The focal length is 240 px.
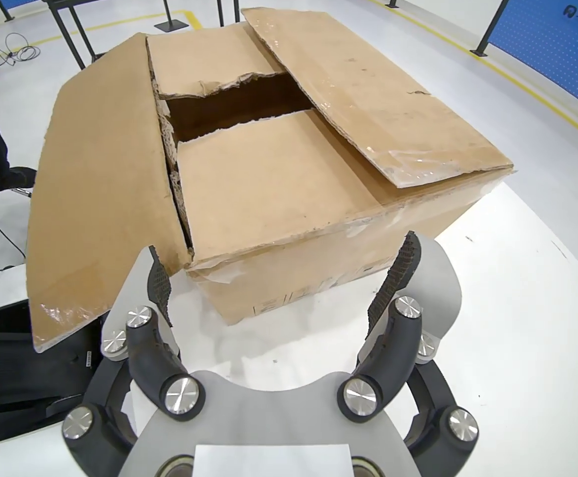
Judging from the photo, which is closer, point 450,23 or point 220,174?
point 220,174

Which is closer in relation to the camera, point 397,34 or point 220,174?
point 220,174

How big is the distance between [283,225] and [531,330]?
35.9 centimetres

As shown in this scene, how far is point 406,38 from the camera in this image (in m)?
2.255

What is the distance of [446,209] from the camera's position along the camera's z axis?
0.605 feet

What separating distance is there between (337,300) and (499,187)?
0.370 metres

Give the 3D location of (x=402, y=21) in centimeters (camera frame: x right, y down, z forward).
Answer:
(131.6, -251.9, 250.3)

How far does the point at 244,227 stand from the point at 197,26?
2635mm

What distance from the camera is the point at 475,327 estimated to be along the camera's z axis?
273 millimetres

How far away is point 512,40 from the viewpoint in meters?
1.857

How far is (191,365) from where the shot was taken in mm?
239

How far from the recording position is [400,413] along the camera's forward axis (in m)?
0.228

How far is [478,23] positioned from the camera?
2036 millimetres

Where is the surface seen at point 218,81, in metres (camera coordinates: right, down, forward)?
(-0.071, -0.153, 0.221)

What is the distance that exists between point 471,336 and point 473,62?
3.080 metres

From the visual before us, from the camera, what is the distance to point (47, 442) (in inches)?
15.88

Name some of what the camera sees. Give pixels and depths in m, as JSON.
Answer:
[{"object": "box", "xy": [278, 177], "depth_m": 0.160}]
